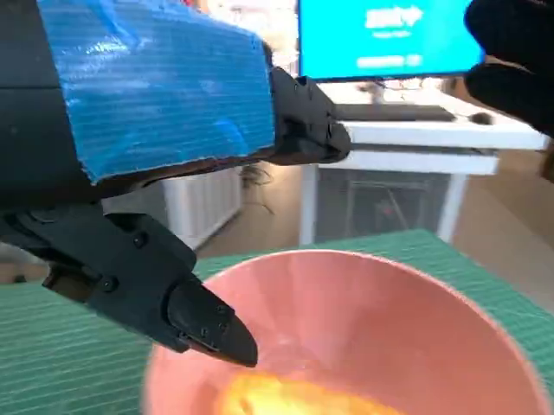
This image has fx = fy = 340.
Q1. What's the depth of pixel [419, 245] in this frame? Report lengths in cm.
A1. 47.6 centimetres

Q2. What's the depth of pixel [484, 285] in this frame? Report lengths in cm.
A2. 38.9 centimetres

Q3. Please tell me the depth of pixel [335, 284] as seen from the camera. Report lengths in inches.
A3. 10.9 inches

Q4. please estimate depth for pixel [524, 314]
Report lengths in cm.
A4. 34.5 centimetres

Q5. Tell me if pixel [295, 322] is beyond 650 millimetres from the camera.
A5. No

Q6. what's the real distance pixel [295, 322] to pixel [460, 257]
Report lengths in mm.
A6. 288 millimetres

